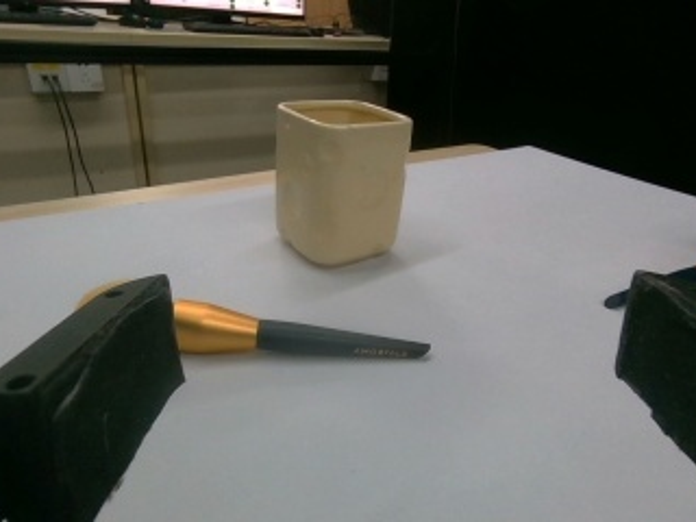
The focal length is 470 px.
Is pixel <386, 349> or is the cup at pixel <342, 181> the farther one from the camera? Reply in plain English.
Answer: Of pixel <386, 349> and the cup at pixel <342, 181>, the more distant from the viewpoint is the cup at pixel <342, 181>.
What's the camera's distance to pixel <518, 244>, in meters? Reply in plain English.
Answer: Pixel <518, 244> sits 0.427 meters from the camera.
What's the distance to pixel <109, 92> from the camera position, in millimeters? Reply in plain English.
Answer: The depth of pixel <109, 92> is 1311 millimeters.
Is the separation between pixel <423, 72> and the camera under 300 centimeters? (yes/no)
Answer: Yes
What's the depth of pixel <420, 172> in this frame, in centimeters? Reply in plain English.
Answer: From where the picture was taken, pixel <420, 172> is about 59.2 centimeters away.
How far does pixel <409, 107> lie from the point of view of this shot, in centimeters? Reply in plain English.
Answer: The estimated depth of pixel <409, 107> from the camera is 153.7 centimeters.
